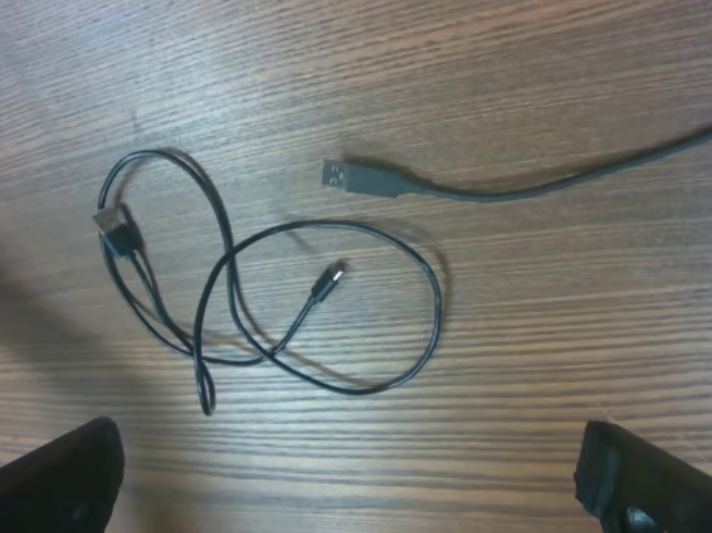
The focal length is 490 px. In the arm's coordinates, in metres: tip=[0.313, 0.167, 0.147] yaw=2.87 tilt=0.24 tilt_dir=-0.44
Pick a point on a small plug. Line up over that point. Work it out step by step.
Small plug: pixel (118, 238)
Where the gripper would land: (435, 220)
Offset right in the image ≈ -0.182 m
Offset up in the image ≈ -0.023 m
Image right, in the arm's axes = (cos(yaw), sin(yaw)) = (cos(2.87), sin(2.87)) = (-0.963, 0.268)
Image up, in the arm's axes = (-sin(yaw), cos(yaw)) = (-0.268, -0.963)
Move = offset right × image right + offset up × image up = -0.182 × (-0.963, 0.268) + (-0.023) × (-0.268, -0.963) = (0.181, -0.027) m
Goal = tip + move = (0.313, 0.167) + (0.181, -0.027) = (0.494, 0.140) m
Distance to move = √(0.181² + (-0.027)²) = 0.183 m
Already lined up (within 0.02 m)? 0.183 ≥ 0.02, so no
